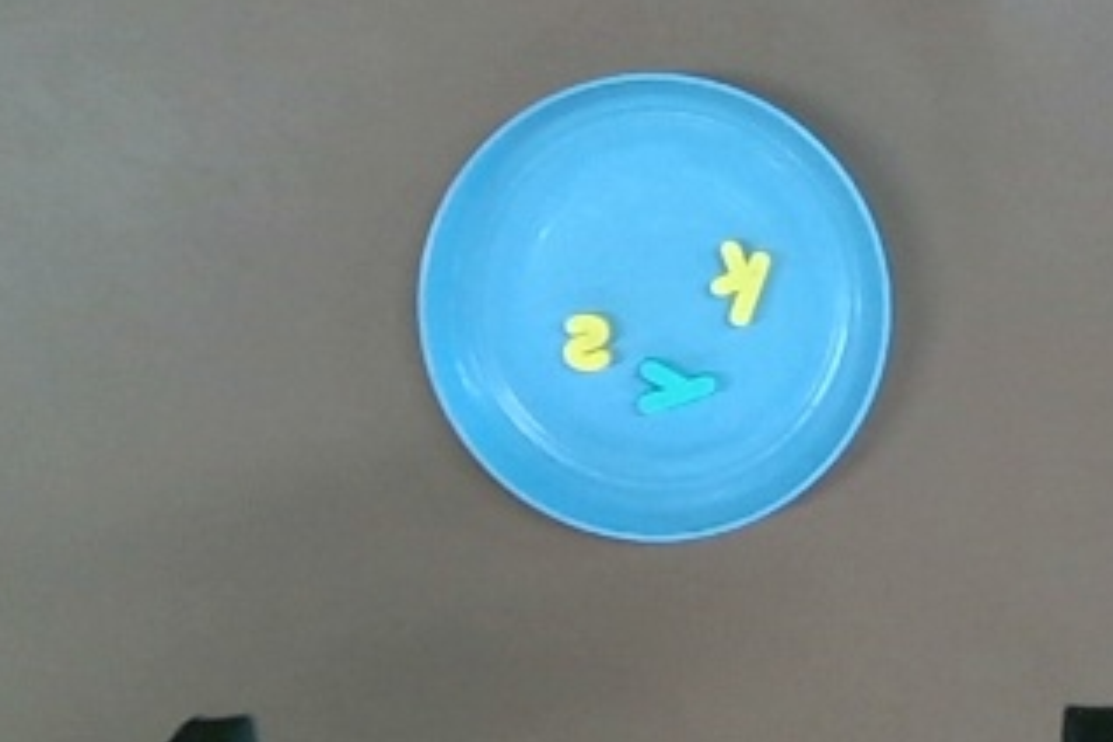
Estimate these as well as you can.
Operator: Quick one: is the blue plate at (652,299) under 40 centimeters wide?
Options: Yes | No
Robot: Yes
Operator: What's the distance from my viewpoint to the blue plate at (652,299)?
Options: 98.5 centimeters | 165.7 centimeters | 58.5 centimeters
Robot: 58.5 centimeters
